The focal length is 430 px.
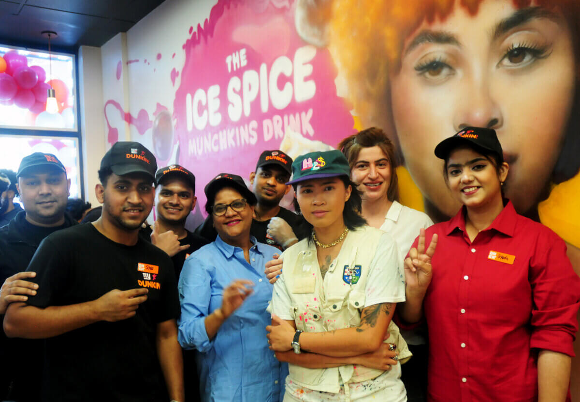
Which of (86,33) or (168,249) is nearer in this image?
(168,249)

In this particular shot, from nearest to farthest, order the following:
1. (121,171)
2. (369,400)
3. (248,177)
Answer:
(369,400) → (121,171) → (248,177)

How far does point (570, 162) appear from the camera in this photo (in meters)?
1.77

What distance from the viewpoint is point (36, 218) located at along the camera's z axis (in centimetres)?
240

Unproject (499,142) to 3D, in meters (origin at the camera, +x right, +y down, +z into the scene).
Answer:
(0.85, -0.24, 1.76)

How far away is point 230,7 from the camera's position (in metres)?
3.95

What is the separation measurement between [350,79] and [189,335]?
5.95ft

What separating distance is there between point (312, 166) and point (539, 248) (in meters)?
0.88

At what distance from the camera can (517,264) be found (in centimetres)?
159

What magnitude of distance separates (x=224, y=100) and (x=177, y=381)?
8.93ft

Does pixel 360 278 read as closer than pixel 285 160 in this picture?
Yes

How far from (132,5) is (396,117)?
3970 mm

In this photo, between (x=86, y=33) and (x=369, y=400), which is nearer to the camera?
(x=369, y=400)

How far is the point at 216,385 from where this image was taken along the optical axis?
189 cm

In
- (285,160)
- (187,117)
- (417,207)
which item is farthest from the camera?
(187,117)

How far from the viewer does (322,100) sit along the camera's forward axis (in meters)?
2.97

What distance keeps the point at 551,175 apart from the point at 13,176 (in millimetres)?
4340

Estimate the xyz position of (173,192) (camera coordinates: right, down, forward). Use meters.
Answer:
(-0.73, -0.05, 2.71)

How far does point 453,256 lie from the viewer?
1.77 m

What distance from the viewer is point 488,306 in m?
1.61

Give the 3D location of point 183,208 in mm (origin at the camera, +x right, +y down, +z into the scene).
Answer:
(-666, 49, 2723)

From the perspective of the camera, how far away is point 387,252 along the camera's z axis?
164 cm

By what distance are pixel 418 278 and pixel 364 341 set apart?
38 centimetres
